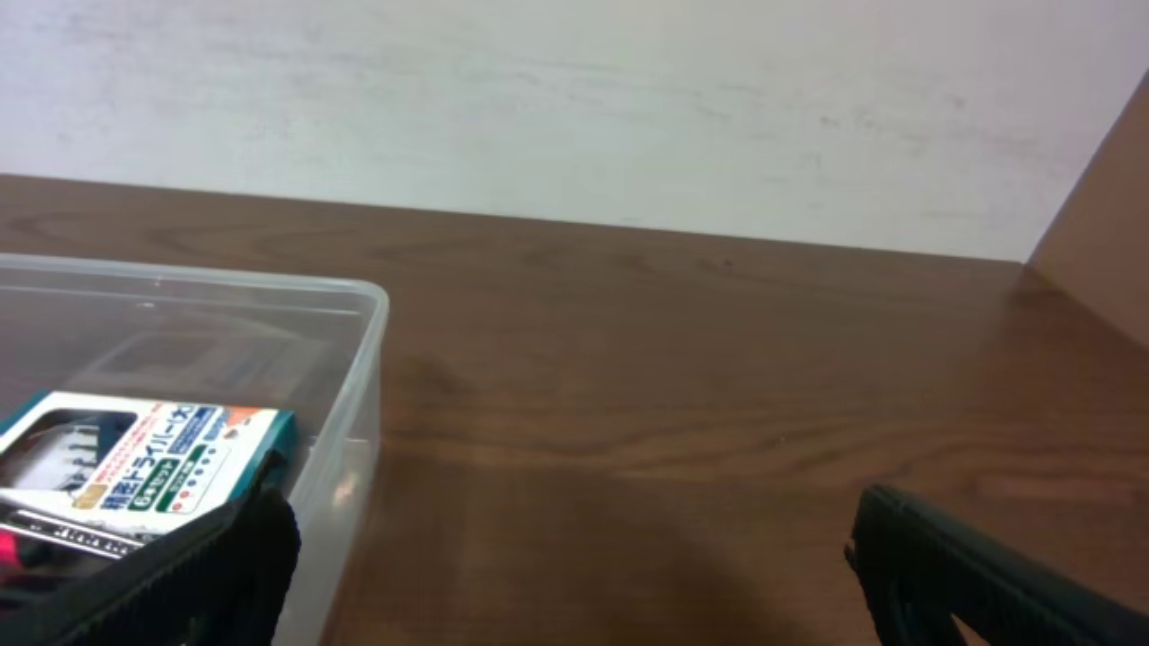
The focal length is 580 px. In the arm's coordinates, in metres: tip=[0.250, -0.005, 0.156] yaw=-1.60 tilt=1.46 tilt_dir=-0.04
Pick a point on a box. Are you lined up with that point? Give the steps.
Box: at (117, 329)
Going straight down, the gripper lands: below the picture
Offset right in the picture ≈ -0.223 m
Offset up in the picture ≈ 0.185 m
Picture right, in the arm's axes = (cos(yaw), sin(yaw)) = (cos(-1.60), sin(-1.60)) = (-0.029, -1.000)
Picture up, in the arm's axes = (-sin(yaw), cos(yaw)) = (1.000, -0.029)
Move = offset right × picture right + offset up × picture up = -0.223 × (-0.029, -1.000) + 0.185 × (1.000, -0.029) = (0.191, 0.218) m
Goal = tip + move = (0.250, -0.005) + (0.191, 0.218) = (0.441, 0.213) m
Distance to move = √(0.191² + 0.218²) = 0.290 m
Lined up (within 0.02 m)? 0.290 ≥ 0.02, so no
